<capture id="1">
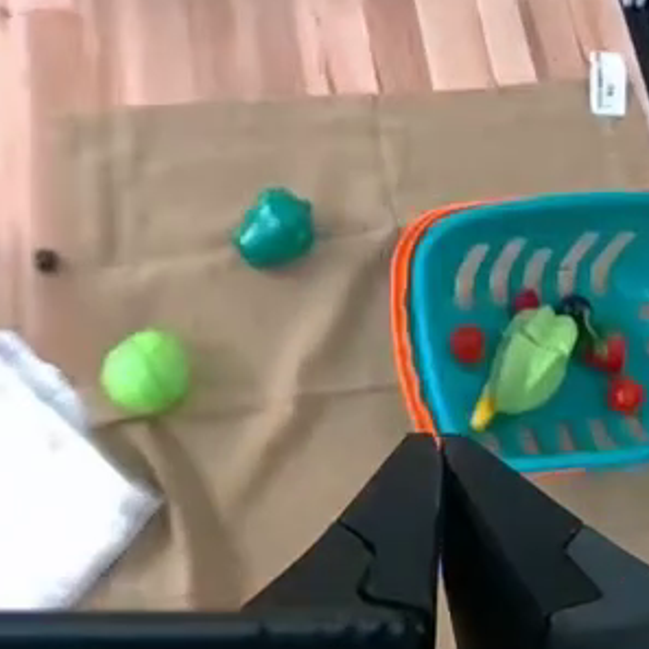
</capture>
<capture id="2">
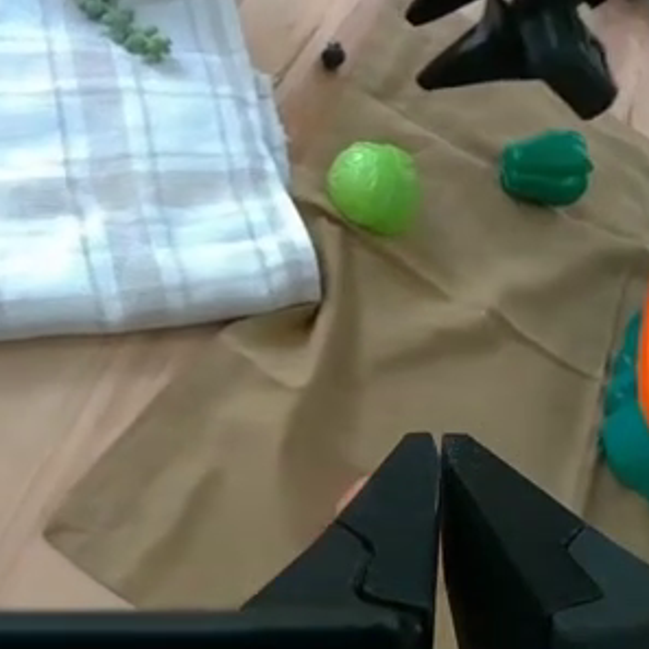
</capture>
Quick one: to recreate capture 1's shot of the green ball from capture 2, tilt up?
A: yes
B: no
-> A: yes
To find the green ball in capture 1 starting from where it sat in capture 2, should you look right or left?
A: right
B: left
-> B: left
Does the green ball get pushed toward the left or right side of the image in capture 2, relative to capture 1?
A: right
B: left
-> A: right
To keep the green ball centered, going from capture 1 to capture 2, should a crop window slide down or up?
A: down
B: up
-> B: up
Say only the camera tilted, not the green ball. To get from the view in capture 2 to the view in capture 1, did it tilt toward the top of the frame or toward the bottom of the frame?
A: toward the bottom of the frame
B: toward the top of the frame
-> B: toward the top of the frame
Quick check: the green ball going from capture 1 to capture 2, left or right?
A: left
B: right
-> B: right
